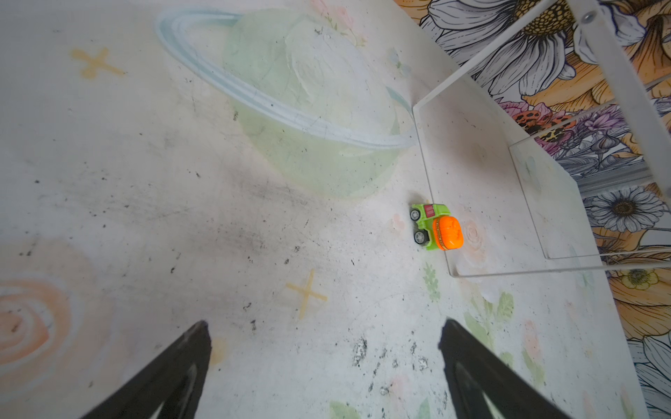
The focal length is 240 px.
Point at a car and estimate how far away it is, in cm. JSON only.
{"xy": [439, 229], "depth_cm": 22.0}
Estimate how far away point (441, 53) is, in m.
0.417
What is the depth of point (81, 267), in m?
0.112
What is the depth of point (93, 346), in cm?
10.7
